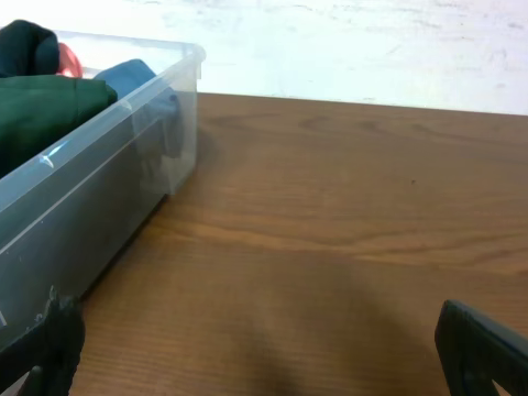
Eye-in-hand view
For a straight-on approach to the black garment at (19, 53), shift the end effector 229 mm left and 56 mm up.
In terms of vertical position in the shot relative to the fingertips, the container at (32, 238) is further up.
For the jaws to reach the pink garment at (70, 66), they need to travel 205 mm left, 40 mm up and 330 mm forward.
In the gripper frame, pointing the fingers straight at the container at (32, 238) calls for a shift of 134 mm left and 38 mm down.
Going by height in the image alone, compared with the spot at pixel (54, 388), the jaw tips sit higher.
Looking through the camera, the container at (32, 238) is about 209 mm away.
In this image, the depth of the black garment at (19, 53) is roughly 333 mm.
